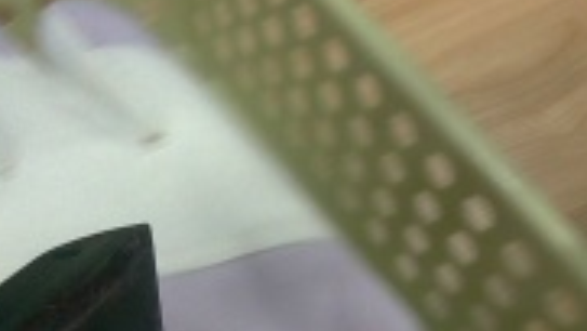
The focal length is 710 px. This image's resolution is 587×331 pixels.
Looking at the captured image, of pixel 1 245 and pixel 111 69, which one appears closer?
pixel 1 245

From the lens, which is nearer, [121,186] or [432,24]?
[121,186]

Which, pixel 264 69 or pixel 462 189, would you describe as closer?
pixel 462 189

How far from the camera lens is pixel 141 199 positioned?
0.519ft

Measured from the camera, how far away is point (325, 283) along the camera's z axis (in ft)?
0.499

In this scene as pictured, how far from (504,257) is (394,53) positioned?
0.189 feet

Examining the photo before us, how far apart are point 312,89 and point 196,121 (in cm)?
5.3

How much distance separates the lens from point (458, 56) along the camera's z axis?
29.3cm

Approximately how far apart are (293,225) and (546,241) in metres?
0.056

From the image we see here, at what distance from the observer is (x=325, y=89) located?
0.208 meters

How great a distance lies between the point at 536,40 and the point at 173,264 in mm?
213

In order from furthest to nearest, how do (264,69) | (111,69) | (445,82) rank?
(445,82), (264,69), (111,69)

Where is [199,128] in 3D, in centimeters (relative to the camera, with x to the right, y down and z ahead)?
(-2.1, -0.8, 17.1)

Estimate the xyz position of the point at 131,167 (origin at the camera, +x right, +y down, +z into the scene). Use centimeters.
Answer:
(-3.4, 0.1, 16.2)

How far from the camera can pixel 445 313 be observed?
197 millimetres

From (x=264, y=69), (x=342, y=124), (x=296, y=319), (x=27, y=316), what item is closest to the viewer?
(x=27, y=316)

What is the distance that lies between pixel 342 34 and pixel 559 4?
0.567 ft

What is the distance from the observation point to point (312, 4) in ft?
0.643

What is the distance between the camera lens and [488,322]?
179 millimetres

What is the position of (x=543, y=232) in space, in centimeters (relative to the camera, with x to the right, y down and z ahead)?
(5.5, 1.4, 14.8)

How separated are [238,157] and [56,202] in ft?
0.126

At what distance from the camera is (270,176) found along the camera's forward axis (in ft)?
0.543

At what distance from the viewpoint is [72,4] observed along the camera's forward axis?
0.201 metres
